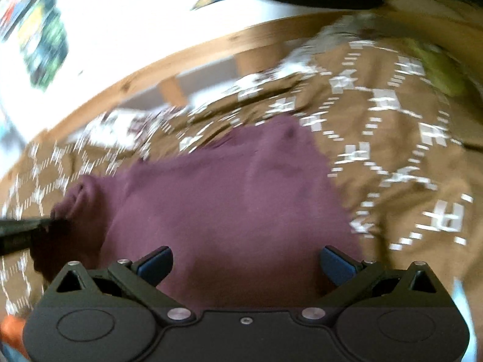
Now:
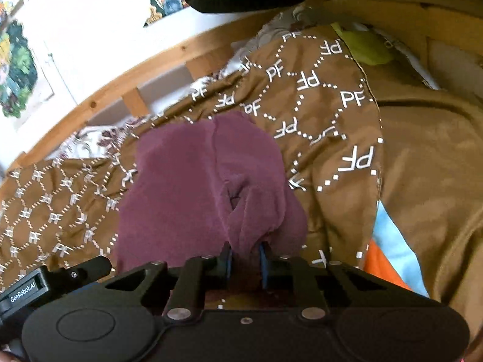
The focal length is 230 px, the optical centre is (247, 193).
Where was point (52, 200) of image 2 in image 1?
[67, 187]
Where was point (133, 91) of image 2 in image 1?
[171, 79]
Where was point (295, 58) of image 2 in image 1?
[367, 71]
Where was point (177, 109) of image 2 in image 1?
[220, 107]
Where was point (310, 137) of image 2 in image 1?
[383, 172]
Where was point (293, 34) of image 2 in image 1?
[364, 42]
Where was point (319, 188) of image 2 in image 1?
[397, 246]
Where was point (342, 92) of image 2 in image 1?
[422, 124]
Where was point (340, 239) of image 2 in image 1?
hidden
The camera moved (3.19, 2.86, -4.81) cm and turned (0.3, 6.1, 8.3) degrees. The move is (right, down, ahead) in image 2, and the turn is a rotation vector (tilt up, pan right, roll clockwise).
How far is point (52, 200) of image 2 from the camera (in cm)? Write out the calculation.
Same point in image 1: (67, 187)
Lens distortion: too large to triangulate
Estimated depth ~ 39.9 cm
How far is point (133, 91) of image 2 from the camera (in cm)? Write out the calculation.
Same point in image 1: (171, 79)
Lens distortion: too large to triangulate
Estimated depth ~ 49.0 cm
